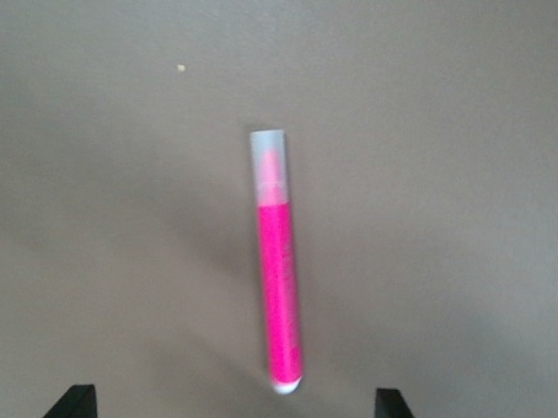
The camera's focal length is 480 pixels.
Query: What's the grasp width for the pen?
Result: 0.017 metres
Query: What's the biggest dimension of the pen?
a) 0.130 metres
b) 0.196 metres
Result: a)
Query: I'd like the distance from the camera to the pen.
a) 0.233 metres
b) 0.114 metres
c) 0.056 metres
Result: a)
